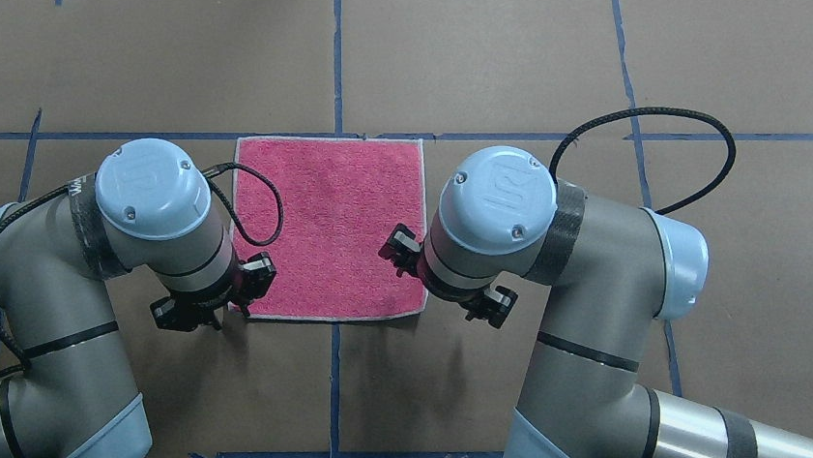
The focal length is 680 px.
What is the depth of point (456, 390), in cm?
78.4
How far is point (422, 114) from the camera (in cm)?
90.7
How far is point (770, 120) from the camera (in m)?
0.91
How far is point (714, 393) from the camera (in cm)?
78.8
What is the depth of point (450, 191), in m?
0.49
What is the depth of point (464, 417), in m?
0.77
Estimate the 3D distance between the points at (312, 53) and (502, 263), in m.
0.53
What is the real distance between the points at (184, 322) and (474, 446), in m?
0.35
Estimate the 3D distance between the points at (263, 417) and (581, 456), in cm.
39.9
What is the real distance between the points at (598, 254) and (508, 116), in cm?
45.5
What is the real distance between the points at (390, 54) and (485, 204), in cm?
52.8
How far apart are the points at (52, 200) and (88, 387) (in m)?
0.14
